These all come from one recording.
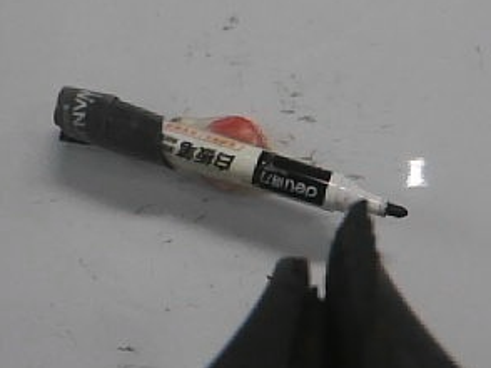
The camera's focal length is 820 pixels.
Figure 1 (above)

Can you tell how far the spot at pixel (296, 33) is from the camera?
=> 335 millimeters
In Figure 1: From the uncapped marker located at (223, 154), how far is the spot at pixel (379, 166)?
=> 65 millimeters
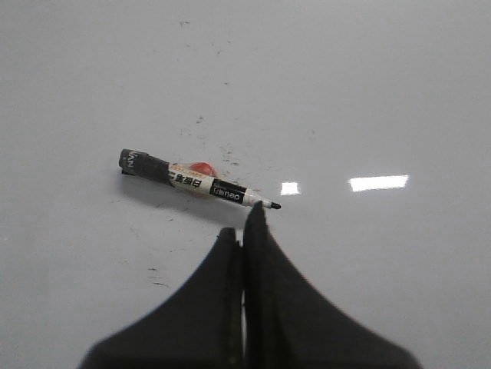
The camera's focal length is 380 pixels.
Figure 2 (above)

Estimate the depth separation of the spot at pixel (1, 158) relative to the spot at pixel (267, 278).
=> 255 millimeters
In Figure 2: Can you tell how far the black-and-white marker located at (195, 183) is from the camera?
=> 306 millimeters
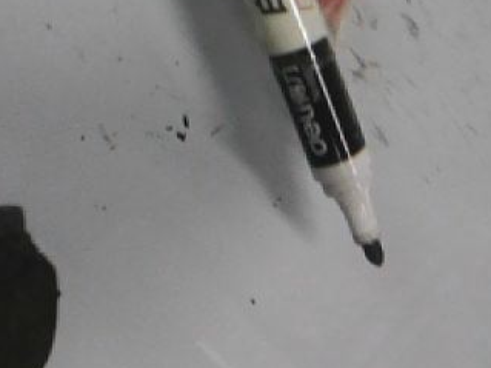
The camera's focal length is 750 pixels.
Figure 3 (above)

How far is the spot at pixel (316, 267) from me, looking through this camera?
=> 218 millimeters
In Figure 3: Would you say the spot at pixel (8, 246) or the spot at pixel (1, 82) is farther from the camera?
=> the spot at pixel (1, 82)
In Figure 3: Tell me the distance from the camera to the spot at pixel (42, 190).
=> 218 millimeters
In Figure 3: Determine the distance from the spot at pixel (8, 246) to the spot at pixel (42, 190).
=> 127 millimeters
